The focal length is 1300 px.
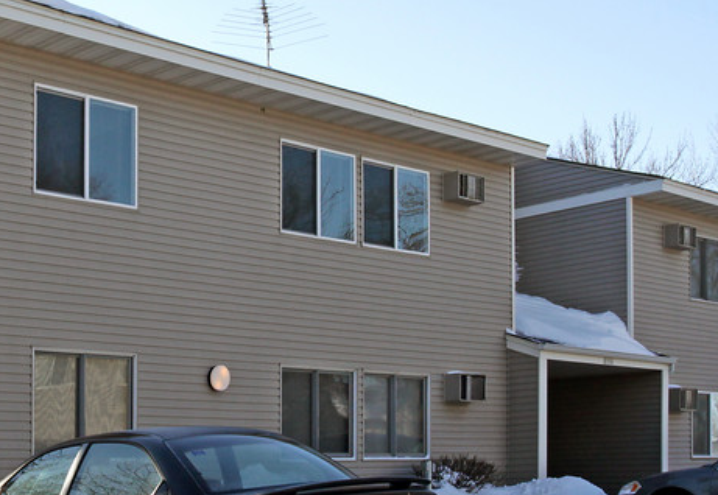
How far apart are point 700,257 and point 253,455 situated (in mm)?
19805

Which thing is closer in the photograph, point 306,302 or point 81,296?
point 81,296

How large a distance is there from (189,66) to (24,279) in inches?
135

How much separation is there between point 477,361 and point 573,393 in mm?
4148

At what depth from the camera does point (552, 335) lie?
21791 millimetres

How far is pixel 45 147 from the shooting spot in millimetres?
14904

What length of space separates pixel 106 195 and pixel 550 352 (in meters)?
8.24

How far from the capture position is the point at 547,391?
75.6 feet

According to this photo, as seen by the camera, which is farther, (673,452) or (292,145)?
(673,452)

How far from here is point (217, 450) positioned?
285 inches

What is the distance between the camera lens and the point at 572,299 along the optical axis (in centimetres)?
2469

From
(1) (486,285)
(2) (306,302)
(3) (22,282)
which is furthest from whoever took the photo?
(1) (486,285)

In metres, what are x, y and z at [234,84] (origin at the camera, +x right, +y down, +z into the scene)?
(-1.61, -2.10, 16.70)

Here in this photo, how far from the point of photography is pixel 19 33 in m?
14.3

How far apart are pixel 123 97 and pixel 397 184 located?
541cm

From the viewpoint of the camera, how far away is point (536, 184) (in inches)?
1004

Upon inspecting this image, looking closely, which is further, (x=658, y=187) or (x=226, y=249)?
(x=658, y=187)

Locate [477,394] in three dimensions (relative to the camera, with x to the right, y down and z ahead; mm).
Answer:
(1797, 2267, 20245)

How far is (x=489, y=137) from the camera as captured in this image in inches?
807

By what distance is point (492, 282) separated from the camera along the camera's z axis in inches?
835

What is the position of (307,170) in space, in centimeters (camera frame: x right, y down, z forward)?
(-73, -108, 1831)

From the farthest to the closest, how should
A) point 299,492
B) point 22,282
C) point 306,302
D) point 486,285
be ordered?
1. point 486,285
2. point 306,302
3. point 22,282
4. point 299,492

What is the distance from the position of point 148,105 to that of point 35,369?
147 inches
